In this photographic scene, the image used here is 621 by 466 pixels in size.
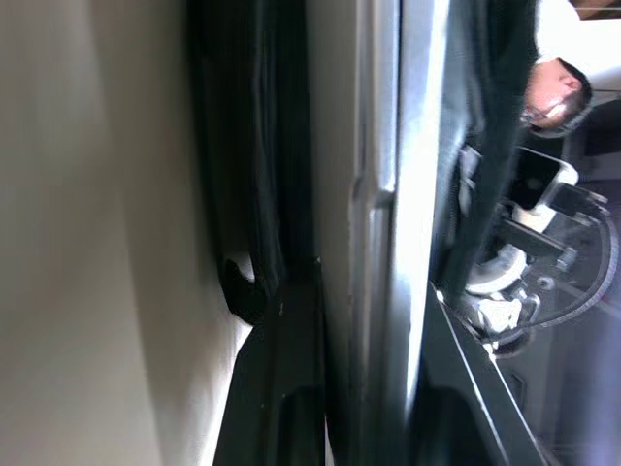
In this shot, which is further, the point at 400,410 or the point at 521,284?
the point at 521,284

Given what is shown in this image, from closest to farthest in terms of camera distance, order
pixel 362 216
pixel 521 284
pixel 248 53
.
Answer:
1. pixel 362 216
2. pixel 248 53
3. pixel 521 284

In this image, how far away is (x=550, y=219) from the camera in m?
0.260

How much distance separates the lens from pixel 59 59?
6.2 cm

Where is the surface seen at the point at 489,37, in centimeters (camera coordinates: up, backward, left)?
(5.8, -11.4, -5.2)

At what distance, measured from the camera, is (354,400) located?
60 millimetres

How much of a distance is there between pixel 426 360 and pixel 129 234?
2.44 inches

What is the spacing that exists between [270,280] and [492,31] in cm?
9.8

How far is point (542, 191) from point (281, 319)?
26.2 cm

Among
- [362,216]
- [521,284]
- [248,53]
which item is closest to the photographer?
[362,216]

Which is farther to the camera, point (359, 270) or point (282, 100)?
point (282, 100)

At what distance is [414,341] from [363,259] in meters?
0.015

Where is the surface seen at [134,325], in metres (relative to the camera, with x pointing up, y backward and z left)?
(-0.020, -0.081, 0.038)

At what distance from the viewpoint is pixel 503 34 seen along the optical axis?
0.113 meters

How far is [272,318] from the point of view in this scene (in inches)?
2.75

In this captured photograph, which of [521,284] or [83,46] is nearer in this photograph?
[83,46]

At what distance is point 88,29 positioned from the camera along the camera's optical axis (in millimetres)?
67

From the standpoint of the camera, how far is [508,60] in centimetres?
11.6

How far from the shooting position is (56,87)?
0.062 m

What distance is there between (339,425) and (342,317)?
0.83 inches

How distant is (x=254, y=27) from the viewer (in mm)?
77

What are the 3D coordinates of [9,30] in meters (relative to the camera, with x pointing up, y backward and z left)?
(0.028, -0.053, 0.043)

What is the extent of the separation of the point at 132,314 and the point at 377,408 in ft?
0.175
